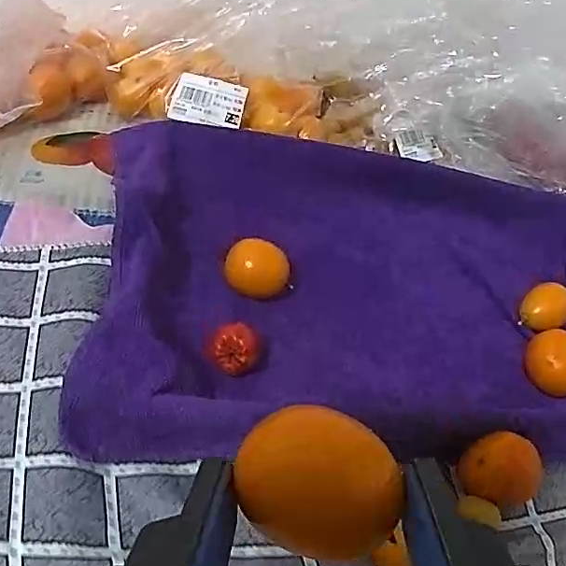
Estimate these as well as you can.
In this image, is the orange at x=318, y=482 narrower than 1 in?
No

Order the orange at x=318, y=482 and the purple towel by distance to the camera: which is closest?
The nearer one is the orange.

